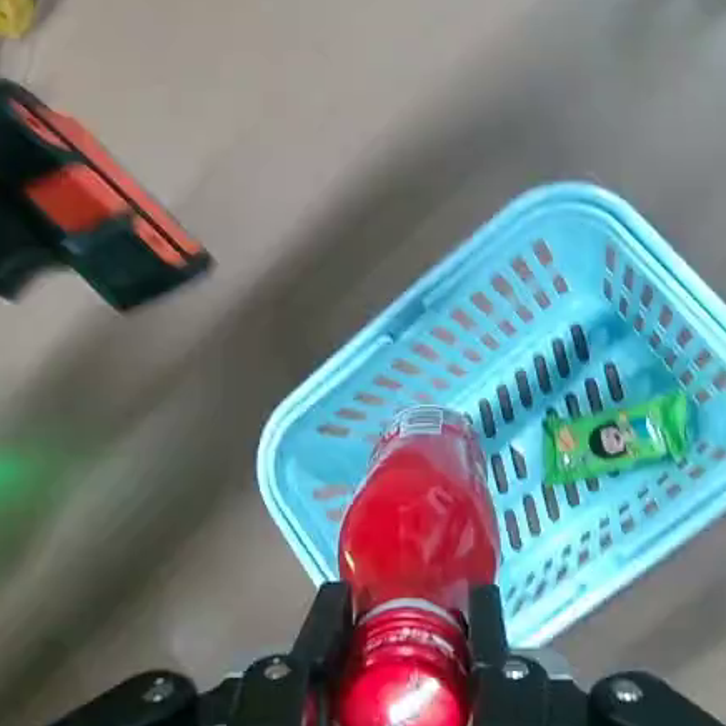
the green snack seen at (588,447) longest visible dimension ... 5 in
